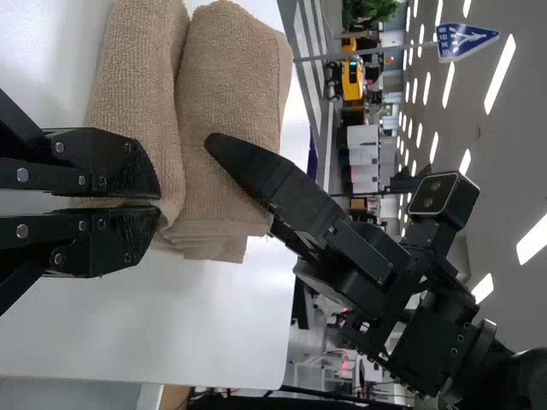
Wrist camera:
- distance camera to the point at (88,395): 118.2 cm
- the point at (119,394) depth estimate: 130.9 cm
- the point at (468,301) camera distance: 28.9 cm
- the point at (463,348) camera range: 27.2 cm
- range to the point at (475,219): 571.0 cm
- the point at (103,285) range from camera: 21.4 cm
